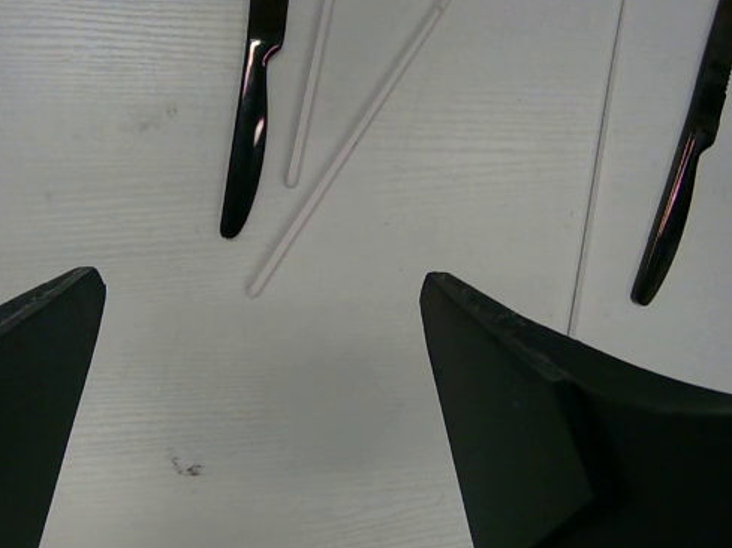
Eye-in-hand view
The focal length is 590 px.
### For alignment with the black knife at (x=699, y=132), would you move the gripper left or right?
Right

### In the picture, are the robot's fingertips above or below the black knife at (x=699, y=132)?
Below

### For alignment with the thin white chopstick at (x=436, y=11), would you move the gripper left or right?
Right

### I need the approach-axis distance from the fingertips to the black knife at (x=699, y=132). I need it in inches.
7 in

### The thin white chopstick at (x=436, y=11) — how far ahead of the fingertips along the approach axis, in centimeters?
20 cm

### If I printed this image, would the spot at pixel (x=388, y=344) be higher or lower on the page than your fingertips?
Lower

